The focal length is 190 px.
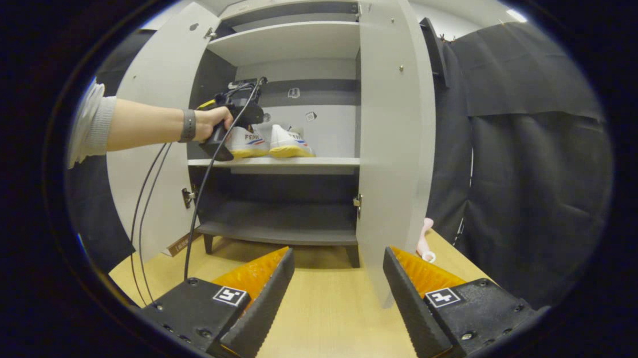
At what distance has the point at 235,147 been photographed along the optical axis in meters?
0.370

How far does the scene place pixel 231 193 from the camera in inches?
26.78

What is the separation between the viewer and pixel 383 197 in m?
0.238

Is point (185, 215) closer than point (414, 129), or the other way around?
point (414, 129)

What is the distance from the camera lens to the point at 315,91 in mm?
619

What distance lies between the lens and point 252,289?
0.085m

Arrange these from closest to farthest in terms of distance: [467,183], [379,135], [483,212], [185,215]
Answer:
[379,135], [185,215], [483,212], [467,183]

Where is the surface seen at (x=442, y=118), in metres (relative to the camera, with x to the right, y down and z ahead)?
(0.680, -0.389, 0.801)

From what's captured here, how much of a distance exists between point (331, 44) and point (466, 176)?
1.048m

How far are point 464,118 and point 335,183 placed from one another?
2.955ft

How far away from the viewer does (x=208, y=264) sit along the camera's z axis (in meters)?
0.421

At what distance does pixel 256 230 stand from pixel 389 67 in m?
0.479

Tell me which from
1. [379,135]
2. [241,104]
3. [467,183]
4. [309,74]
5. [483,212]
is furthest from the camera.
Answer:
[467,183]

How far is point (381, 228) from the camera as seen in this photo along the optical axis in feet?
0.792

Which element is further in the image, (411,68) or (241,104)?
(241,104)

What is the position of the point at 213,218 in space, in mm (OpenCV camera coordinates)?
(-334, 136, 495)

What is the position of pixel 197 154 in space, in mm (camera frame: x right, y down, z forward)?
(-378, -84, 474)

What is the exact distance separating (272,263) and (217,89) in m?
0.690

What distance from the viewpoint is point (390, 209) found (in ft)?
0.687

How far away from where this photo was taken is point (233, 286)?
0.083 m

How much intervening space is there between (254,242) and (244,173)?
298mm

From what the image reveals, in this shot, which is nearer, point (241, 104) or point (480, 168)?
point (241, 104)

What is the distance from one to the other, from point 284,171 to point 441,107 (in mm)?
921
